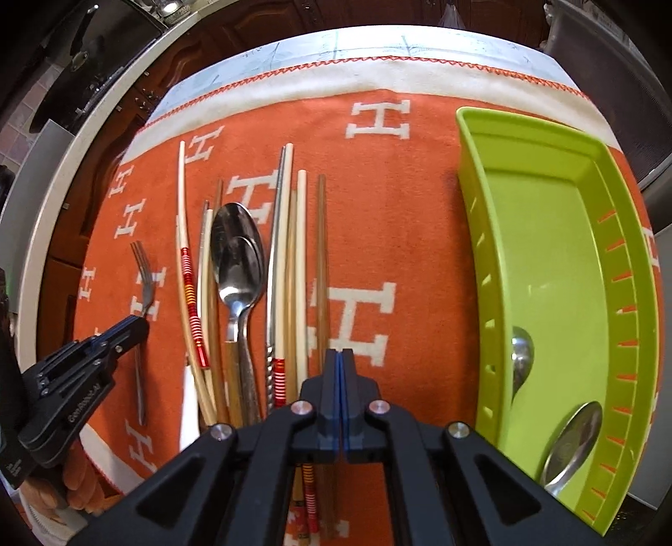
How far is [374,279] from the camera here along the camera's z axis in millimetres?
139

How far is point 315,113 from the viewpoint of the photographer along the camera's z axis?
6.95 inches

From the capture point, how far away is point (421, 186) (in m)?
0.144

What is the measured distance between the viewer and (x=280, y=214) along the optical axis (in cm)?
15.6

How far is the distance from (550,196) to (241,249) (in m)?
0.204

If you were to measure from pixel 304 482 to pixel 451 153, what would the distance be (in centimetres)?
22.7

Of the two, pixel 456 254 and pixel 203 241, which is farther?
pixel 203 241

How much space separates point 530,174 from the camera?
4.93 inches

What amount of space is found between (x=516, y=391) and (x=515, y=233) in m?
0.089

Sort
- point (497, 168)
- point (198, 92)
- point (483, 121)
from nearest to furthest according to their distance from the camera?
point (483, 121) < point (497, 168) < point (198, 92)

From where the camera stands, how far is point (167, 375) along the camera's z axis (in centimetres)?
15.7

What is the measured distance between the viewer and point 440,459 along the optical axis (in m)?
0.062

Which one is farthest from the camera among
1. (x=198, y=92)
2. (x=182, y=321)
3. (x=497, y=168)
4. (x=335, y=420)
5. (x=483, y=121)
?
(x=198, y=92)

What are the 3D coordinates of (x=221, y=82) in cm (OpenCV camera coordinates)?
(-16.0, -28.4, 24.2)

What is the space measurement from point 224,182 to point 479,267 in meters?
0.190

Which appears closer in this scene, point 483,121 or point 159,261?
point 483,121

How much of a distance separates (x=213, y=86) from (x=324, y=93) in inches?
8.07

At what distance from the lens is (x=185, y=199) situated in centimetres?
18.9

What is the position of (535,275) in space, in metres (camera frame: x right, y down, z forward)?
(0.114, -0.007, 0.117)

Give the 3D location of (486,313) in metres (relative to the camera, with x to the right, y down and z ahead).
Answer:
(0.071, 0.012, 0.108)

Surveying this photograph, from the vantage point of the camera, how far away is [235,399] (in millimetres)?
136

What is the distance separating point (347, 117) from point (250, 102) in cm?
11.6

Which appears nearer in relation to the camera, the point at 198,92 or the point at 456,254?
the point at 456,254
